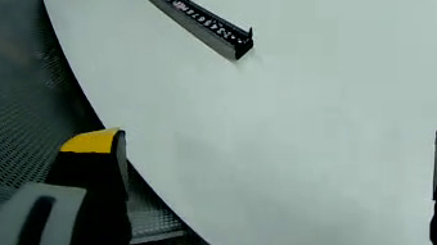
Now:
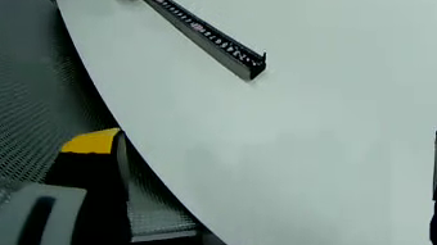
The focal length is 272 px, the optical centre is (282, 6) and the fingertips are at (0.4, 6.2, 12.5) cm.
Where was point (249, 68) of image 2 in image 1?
[234, 47]
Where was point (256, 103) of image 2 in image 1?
[243, 84]
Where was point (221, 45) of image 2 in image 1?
[205, 23]
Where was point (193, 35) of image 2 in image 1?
[175, 14]
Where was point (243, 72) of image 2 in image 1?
[228, 51]
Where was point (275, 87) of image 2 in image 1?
[263, 66]
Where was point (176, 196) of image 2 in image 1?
[160, 196]
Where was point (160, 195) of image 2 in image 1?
[145, 196]
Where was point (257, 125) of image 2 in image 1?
[245, 109]
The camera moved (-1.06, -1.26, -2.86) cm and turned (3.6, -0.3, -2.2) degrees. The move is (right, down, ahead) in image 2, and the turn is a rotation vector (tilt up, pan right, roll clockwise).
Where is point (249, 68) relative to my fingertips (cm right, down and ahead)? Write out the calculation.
Same point in image 1: (234, 47)
Lens distortion: small
With the camera's turn undone = (234, 47) rotated by (-3.6, 0.3, 2.2) degrees = (233, 63)
Disparity in x = 233 - 249 = -16 px
Pixels from centre = 233 - 282 = -49 px
Depth = (focal length × move right - pixels from centre × move ahead) / disparity = (272 × (-1.06) - (-49) × (-2.86)) / (-16) = (-288.32 - 140.14) / (-16) = -428.46 / (-16) = 26.8 cm
Right of the camera ≈ -3.3 cm
Down from the camera ≈ 6.3 cm
From the fingertips = (right, down, depth) - fingertips = (-3.3, 6.3, 26.8) - (0.4, 6.2, 12.5) = (-3.7, 0.1, 14.3) cm
Between the fingers? no
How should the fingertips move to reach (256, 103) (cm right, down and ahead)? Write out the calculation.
Same point in image 1: (243, 84)
Lens distortion: small
With the camera's turn undone = (243, 84) rotated by (-3.6, 0.3, 2.2) degrees = (240, 101)
Disparity in x = 240 - 256 = -16 px
Pixels from centre = 240 - 282 = -42 px
Depth = (focal length × move right - pixels from centre × move ahead) / disparity = (272 × (-1.06) - (-42) × (-2.86)) / (-16) = (-288.32 - 120.12) / (-16) = -408.44 / (-16) = 25.5 cm
Right of the camera ≈ -2.6 cm
Down from the camera ≈ 9.5 cm
From the fingertips = (right, down, depth) - fingertips = (-2.6, 9.5, 25.5) - (0.4, 6.2, 12.5) = (-3.0, 3.3, 13.0) cm
Between the fingers? no
